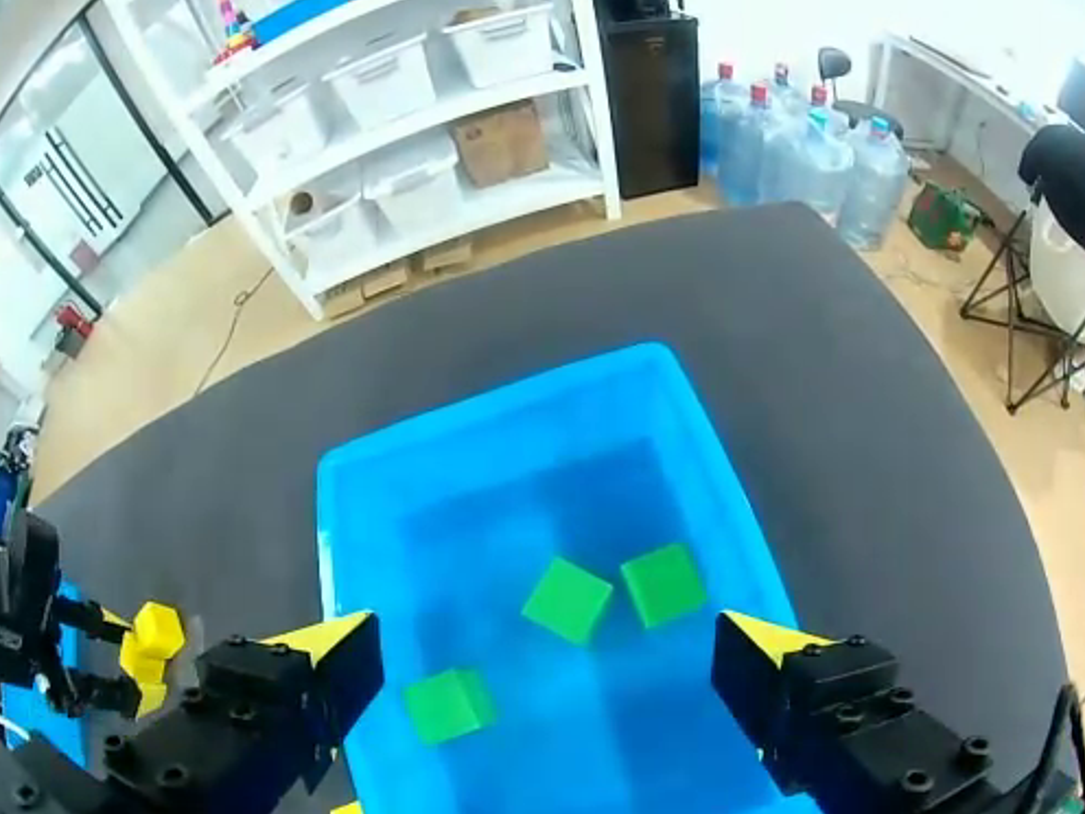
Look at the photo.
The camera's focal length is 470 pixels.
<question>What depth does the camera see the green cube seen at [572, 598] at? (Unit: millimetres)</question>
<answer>190 mm</answer>
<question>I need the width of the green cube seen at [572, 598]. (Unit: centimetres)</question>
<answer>3.0 cm</answer>
